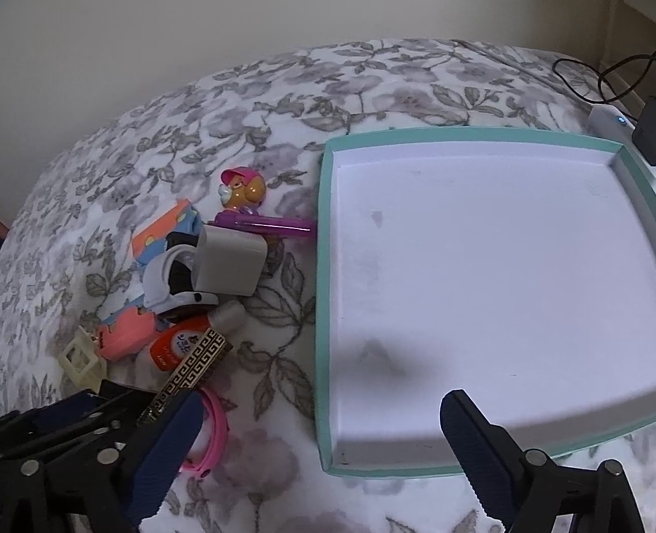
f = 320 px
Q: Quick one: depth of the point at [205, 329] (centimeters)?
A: In this image, the depth of the point at [205, 329] is roughly 19 cm.
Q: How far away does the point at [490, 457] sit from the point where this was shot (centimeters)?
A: In camera coordinates, the point at [490, 457] has a depth of 7 cm.
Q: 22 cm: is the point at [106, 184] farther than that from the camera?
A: Yes
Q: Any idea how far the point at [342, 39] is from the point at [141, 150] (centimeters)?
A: distance from the point at [342, 39] to the point at [141, 150] is roughly 35 cm
